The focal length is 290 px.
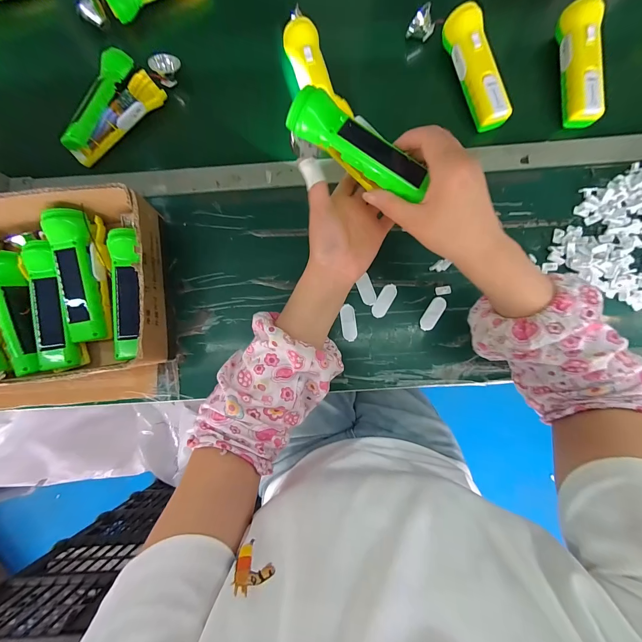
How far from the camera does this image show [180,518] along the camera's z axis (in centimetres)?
25.0

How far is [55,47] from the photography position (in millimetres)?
567

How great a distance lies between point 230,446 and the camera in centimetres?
29.5

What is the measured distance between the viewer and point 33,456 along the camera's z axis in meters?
0.654

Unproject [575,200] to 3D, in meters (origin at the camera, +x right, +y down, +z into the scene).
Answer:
(0.364, -0.172, 0.409)

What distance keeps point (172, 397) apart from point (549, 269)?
54.4 centimetres

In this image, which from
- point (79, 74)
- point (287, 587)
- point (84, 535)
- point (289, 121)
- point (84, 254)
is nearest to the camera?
point (287, 587)

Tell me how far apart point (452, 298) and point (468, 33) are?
0.373m

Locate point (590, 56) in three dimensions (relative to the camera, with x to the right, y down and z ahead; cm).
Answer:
(37.7, -37.0, 40.1)

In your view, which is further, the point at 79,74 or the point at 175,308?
the point at 79,74

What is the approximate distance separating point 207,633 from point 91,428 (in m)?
0.831

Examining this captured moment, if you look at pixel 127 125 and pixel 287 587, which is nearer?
pixel 287 587

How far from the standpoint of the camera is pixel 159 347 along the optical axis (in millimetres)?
344

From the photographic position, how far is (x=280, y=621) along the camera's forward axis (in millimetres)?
172

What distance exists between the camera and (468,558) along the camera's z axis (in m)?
0.196

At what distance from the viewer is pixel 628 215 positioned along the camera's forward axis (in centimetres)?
39.5

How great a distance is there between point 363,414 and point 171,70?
62.1 centimetres

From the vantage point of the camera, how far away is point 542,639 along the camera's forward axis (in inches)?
5.88

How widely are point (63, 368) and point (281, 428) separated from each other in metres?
0.296

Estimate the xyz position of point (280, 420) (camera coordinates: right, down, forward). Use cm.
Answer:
(-4.6, 11.2, 32.3)

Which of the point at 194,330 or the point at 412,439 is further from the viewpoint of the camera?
the point at 412,439

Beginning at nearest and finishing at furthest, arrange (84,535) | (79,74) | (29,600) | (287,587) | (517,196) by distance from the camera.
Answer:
(287,587) < (517,196) < (29,600) < (79,74) < (84,535)

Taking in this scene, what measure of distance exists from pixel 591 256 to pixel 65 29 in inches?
39.71
